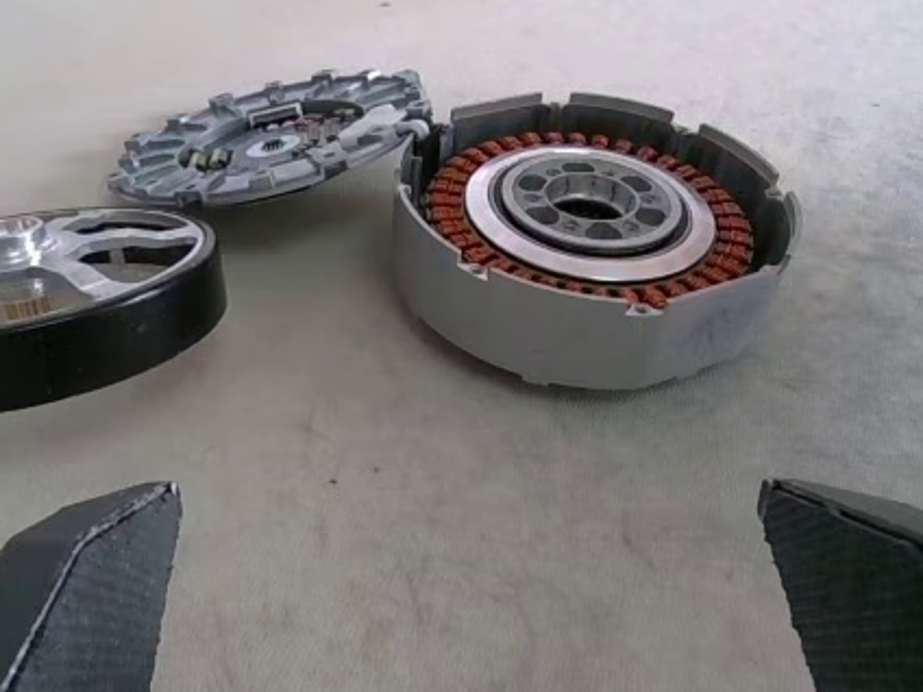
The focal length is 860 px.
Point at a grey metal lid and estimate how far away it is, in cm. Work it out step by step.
Location: (266, 144)
Edges: (110, 176), (426, 104)
Span in the image = √((426 - 110)² + (176 - 104)²) = 324 px
Real span ≈ 8.6 cm
Depth = focal length × real span / span in the image = 860 × 8.6 / 324 = 22.8 cm
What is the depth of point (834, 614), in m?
0.086
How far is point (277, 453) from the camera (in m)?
0.169
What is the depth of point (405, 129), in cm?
21.3
